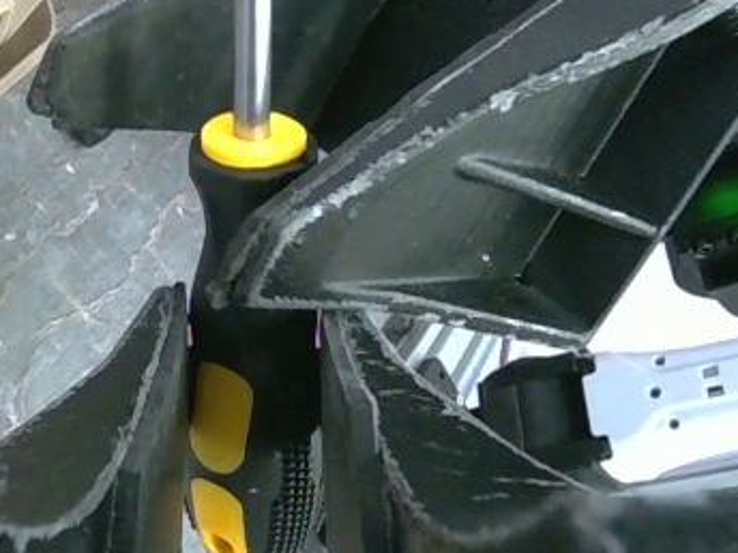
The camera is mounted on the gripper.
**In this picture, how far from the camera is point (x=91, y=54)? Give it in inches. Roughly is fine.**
5 inches

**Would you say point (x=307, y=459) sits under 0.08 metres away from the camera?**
No

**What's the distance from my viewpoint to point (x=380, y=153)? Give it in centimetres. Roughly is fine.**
12 centimetres

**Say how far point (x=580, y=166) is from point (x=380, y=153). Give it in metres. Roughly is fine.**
0.05 metres

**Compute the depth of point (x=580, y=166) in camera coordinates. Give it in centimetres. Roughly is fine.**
16 centimetres

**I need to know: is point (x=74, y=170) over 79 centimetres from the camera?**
No

